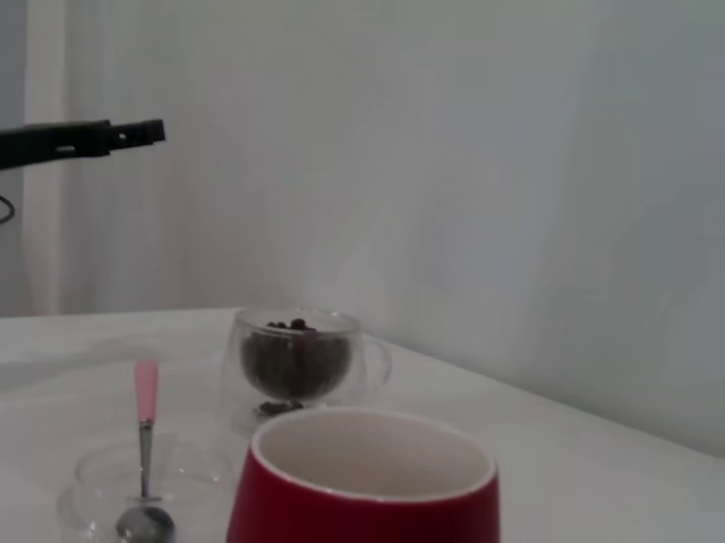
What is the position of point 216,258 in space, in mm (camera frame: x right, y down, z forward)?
(-227, -22, 1017)

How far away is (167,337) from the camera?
710mm

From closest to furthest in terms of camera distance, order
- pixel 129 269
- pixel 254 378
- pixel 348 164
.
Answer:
1. pixel 254 378
2. pixel 348 164
3. pixel 129 269

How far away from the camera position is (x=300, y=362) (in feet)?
1.464

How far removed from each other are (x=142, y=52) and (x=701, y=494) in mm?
1059

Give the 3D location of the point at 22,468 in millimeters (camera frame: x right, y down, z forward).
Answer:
(-203, 115, 405)

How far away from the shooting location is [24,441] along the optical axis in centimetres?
44.0

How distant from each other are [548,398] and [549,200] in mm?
177

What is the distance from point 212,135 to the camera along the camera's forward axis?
1007 mm

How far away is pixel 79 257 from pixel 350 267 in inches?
32.50

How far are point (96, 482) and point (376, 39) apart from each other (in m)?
0.545

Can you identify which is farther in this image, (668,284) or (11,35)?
(11,35)

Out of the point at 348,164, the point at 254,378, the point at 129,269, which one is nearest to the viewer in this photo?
the point at 254,378

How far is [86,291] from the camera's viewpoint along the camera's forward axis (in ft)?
4.555

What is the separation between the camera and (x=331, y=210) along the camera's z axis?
32.41 inches

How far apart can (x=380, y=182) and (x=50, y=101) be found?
0.905 meters

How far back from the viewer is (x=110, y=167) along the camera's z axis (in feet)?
4.183

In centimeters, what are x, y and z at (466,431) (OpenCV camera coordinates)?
(7.1, 11.7, 50.8)

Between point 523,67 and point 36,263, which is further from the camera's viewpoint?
point 36,263

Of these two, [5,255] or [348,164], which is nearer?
[348,164]

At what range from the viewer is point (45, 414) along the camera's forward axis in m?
0.488

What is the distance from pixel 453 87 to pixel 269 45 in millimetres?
324

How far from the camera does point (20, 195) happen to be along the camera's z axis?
55.72 inches
